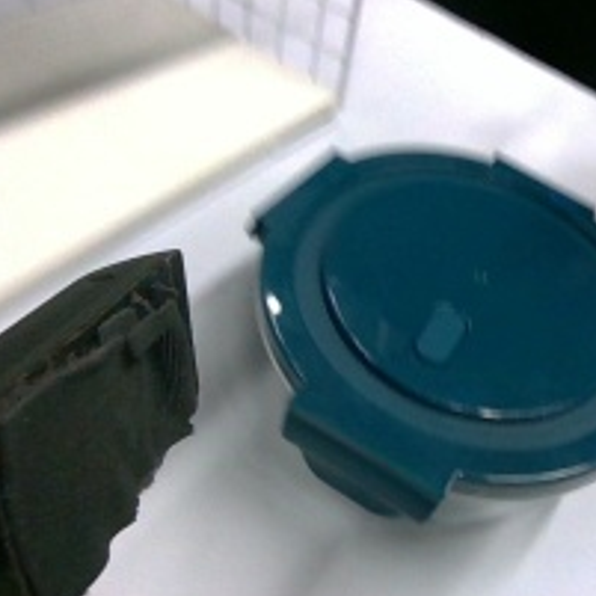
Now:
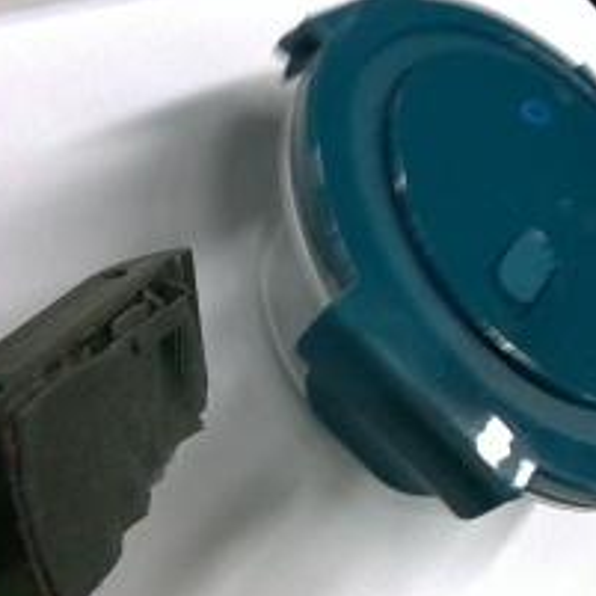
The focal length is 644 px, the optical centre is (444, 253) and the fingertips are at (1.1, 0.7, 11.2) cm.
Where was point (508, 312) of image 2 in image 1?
[430, 372]
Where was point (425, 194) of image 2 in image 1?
[355, 305]
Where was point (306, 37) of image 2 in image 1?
[264, 223]
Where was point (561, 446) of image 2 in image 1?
[494, 460]
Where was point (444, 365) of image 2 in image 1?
[380, 420]
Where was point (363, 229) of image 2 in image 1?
[309, 347]
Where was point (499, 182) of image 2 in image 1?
[419, 277]
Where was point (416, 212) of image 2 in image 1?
[348, 320]
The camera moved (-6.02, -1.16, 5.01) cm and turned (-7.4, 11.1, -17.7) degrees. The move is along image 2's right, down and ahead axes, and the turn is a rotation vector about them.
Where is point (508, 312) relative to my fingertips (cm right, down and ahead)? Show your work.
Match in image 1: (430, 372)
Lens distortion: small
Without the rotation = (430, 372) rotated by (7.4, -11.1, 17.7) degrees = (282, 261)
Parallax in x = 282 - 508 = -226 px
Pixels from centre = 282 - 444 = -162 px
Depth = (focal length * move right - pixels from centre * move ahead) / parallax = (644 * (-6.02) - (-162) * 5.01) / (-226) = (-3876.88 - (-811.62)) / (-226) = -3065.26 / (-226) = 13.6 cm
Right of the camera = (x - centre x) * depth / focal length = (508 - 444) * 13.6 / 644 = 1.4 cm
Down from the camera = (y - centre y) * depth / focal length = (312 - 253) * 13.6 / 644 = 1.2 cm
From the fingertips = (right, down, depth) - fingertips = (1.4, 1.2, 13.6) - (1.1, 0.7, 11.2) = (0.3, 0.5, 2.4) cm
Would closing now pinch that exact spot? no
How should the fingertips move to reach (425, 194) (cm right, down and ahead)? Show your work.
Match in image 1: (355, 305)
Lens distortion: small
Without the rotation = (355, 305) rotated by (7.4, -11.1, 17.7) degrees = (225, 172)
Parallax in x = 225 - 425 = -200 px
Pixels from centre = 225 - 444 = -219 px
Depth = (focal length * move right - pixels from centre * move ahead) / parallax = (644 * (-6.02) - (-219) * 5.01) / (-200) = (-3876.88 - (-1097.19)) / (-200) = -2779.69 / (-200) = 13.9 cm
Right of the camera = (x - centre x) * depth / focal length = (425 - 444) * 13.9 / 644 = -0.4 cm
Down from the camera = (y - centre y) * depth / focal length = (194 - 253) * 13.9 / 644 = -1.3 cm
From the fingertips = (right, down, depth) - fingertips = (-0.4, -1.3, 13.9) - (1.1, 0.7, 11.2) = (-1.5, -2.0, 2.7) cm
Would closing now pinch that exact spot? no
